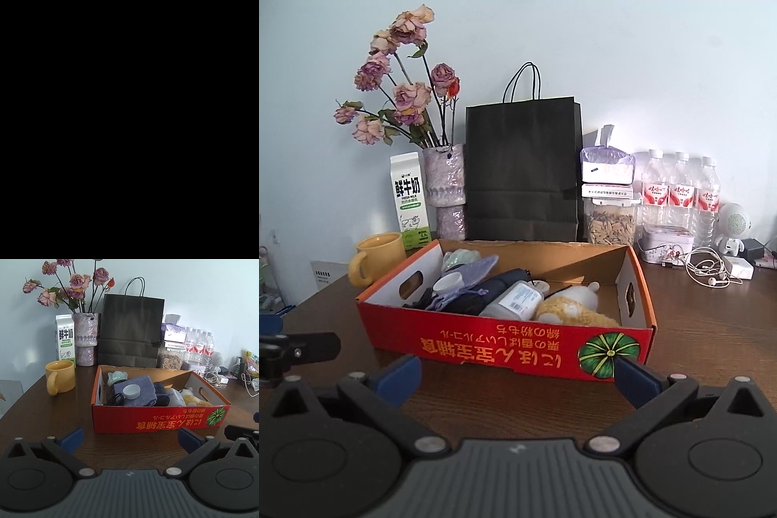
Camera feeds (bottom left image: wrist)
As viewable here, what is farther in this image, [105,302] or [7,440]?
[105,302]

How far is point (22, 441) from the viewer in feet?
0.24

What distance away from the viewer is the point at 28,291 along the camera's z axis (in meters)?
0.42

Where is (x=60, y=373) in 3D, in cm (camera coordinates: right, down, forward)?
(-20.0, -4.5, 39.7)

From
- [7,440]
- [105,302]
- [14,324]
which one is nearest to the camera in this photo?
[7,440]

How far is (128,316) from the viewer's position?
56.7cm

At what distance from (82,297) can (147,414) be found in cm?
48.6

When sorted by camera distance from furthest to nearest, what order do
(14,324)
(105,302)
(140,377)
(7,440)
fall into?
1. (14,324)
2. (105,302)
3. (140,377)
4. (7,440)

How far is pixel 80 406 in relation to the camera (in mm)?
377

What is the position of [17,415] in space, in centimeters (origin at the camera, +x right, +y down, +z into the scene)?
(-29.1, 6.9, 30.4)

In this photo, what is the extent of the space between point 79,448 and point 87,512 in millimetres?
244

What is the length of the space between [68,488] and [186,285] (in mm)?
826

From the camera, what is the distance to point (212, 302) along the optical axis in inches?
23.92

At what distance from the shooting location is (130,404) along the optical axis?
0.33 m

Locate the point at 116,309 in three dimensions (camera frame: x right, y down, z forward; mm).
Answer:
(-56, -326, 554)

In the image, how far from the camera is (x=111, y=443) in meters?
0.28

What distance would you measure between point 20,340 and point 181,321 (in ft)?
2.98

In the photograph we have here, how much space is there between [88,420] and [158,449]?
0.557 feet

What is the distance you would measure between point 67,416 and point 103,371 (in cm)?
19.1

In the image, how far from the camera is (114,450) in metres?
0.26

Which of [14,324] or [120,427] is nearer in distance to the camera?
[120,427]

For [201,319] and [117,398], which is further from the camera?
[201,319]

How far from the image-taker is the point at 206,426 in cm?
32.8
